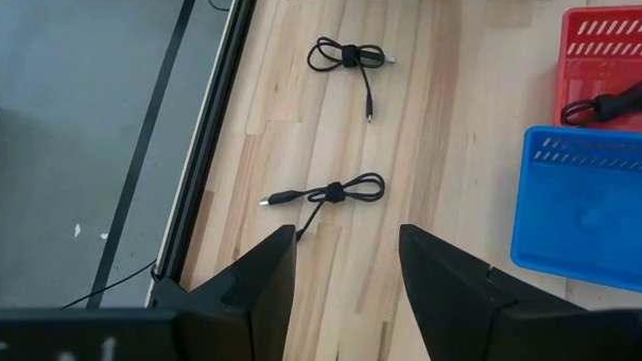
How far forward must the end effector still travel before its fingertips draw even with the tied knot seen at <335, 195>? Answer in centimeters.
24 cm
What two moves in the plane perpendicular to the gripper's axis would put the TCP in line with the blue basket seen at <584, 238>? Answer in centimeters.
right: 22 cm; down: 9 cm
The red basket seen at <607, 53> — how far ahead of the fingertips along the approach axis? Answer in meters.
0.24 m
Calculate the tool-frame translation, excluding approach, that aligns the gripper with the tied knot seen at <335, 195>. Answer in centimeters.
right: 1 cm; down: 8 cm
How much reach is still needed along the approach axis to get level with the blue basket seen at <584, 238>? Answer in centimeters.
17 cm
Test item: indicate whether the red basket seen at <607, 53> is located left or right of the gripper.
right
